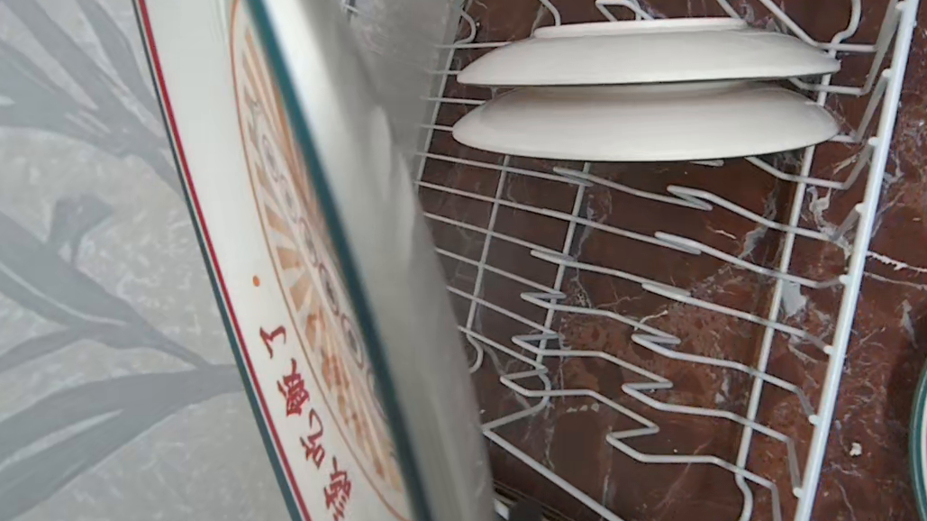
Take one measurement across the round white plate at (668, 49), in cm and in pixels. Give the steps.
True size: about 15.1 cm
Edge pixels: (481, 56), (812, 45)
Size in pixels = sqrt((812 - 481)^2 + (56 - 45)^2) = 331 px
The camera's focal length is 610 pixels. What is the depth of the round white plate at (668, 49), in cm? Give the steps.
Depth = focal length * true size / size in pixels = 610 * 15.1 / 331 = 27.8 cm
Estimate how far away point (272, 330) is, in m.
0.169
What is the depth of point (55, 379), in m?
0.468
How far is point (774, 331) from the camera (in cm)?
35.1
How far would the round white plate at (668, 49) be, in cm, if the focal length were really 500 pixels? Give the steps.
Depth = focal length * true size / size in pixels = 500 * 15.1 / 331 = 22.8 cm
